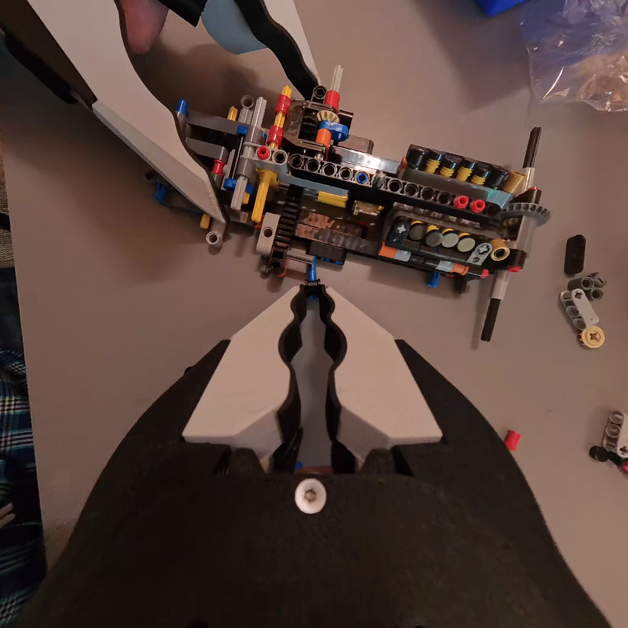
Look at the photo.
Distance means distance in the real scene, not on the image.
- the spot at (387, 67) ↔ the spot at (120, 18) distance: 6 inches
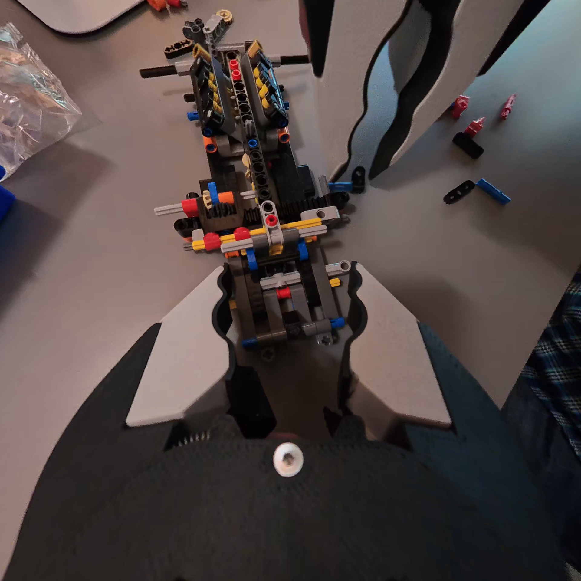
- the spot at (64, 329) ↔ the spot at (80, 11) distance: 10 inches
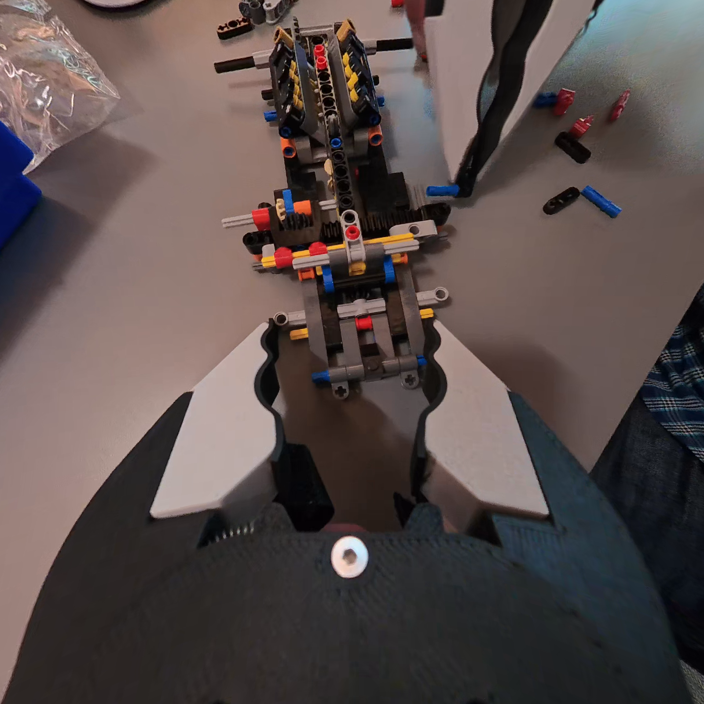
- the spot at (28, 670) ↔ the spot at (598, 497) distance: 4 inches
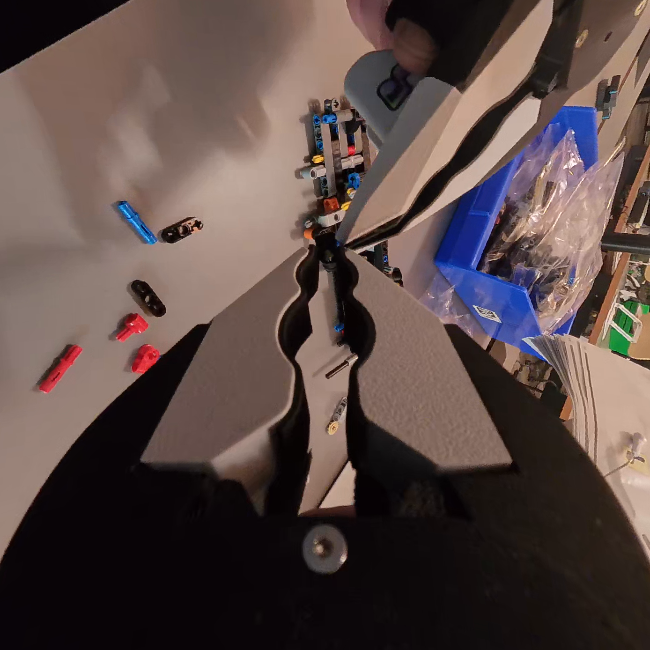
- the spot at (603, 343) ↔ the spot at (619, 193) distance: 41 inches
